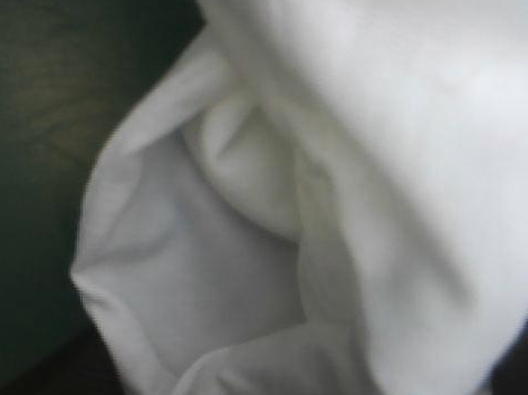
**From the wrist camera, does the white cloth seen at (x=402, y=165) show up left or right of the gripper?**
right

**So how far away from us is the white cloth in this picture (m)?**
0.083 meters

